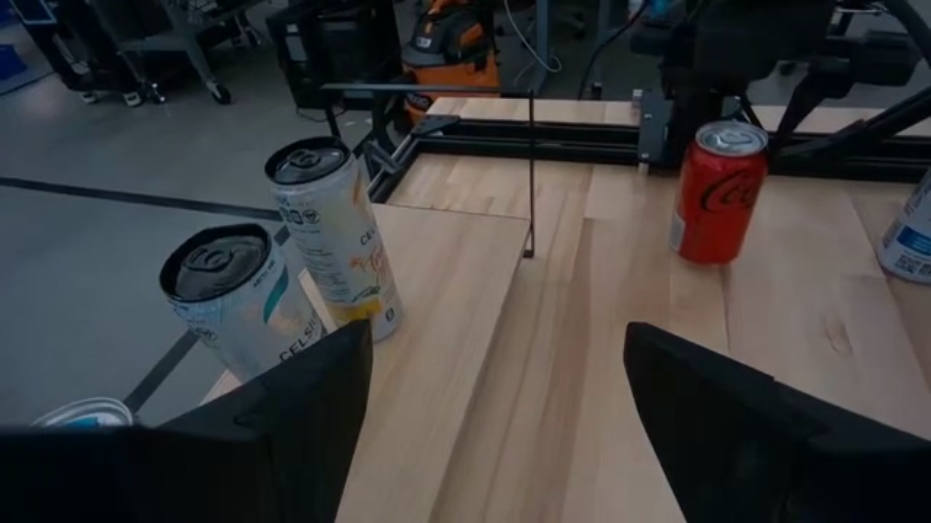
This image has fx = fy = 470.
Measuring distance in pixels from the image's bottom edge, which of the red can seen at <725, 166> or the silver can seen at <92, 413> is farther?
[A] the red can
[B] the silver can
A

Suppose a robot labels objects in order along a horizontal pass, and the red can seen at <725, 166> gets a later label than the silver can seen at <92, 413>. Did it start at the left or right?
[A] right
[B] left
B

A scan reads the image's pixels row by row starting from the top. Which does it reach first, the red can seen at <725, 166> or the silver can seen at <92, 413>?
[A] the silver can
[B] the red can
B

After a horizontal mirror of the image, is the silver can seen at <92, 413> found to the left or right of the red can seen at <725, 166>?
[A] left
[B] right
B

